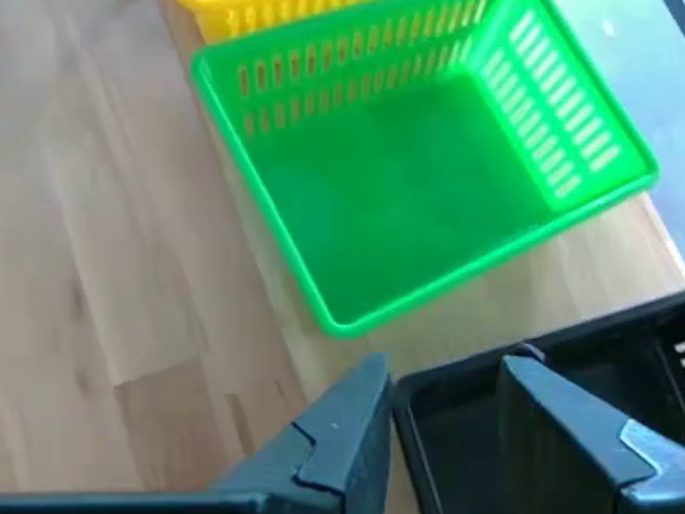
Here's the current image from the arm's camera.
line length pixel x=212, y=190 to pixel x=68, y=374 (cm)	10.9
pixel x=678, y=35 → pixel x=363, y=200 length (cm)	177.3
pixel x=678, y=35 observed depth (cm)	159.9
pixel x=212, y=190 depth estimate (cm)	29.7
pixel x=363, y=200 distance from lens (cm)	26.8
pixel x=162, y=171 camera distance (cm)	29.6
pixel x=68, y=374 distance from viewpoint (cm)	25.7
